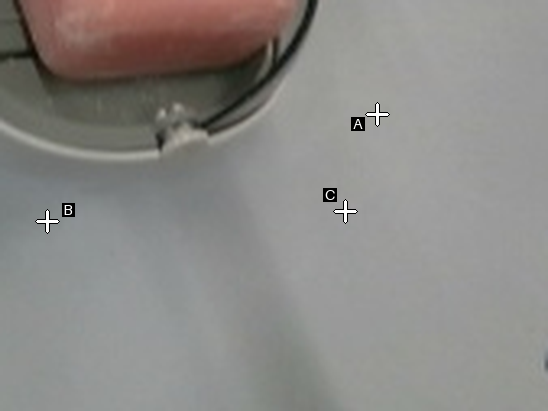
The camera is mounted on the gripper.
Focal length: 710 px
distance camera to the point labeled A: 18.9 centimeters
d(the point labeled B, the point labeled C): 7.4 centimeters
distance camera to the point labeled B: 17.0 centimeters
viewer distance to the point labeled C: 18.1 centimeters
